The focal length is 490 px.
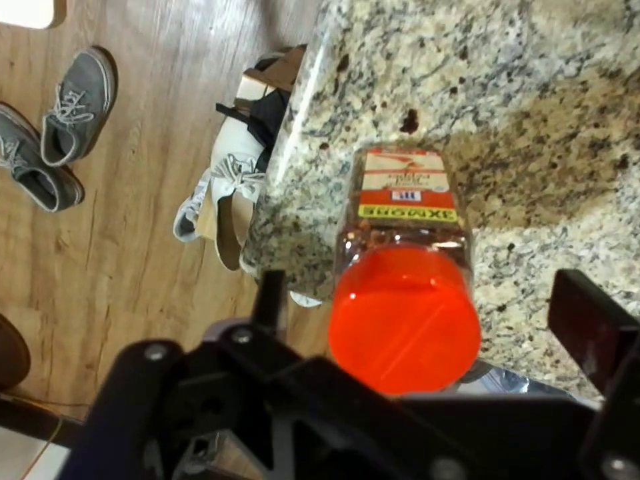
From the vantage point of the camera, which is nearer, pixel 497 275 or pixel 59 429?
pixel 497 275

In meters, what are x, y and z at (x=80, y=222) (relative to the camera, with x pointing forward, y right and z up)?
(1.432, -0.693, 0.051)

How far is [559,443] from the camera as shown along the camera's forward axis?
8.3cm

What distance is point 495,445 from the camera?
83 mm

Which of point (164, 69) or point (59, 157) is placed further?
point (59, 157)

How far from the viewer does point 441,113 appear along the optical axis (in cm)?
28.1

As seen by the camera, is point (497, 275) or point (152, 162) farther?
point (152, 162)

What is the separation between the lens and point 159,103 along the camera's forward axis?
1.241 metres

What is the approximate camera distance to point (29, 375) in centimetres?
175.1

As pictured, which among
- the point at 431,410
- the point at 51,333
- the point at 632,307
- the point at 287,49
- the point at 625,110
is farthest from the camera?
the point at 51,333

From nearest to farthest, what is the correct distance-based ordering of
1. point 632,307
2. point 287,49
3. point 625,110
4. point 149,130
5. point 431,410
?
point 431,410 < point 625,110 < point 632,307 < point 287,49 < point 149,130

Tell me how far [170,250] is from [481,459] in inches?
56.26

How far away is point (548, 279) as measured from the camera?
12.59 inches

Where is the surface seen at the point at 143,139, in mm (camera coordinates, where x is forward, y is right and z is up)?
(1290, -462, 264)

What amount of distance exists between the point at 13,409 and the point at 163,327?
0.748 m

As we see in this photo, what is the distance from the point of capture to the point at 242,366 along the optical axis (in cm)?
10.5

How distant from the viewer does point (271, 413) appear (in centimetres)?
9.9

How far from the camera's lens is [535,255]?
31.3cm

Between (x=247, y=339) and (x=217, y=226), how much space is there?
67.5cm

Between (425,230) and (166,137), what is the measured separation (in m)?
1.200

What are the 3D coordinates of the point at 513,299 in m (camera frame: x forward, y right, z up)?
(0.329, 0.132, -0.040)

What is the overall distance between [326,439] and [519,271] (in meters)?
0.269

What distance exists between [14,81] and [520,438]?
4.934ft
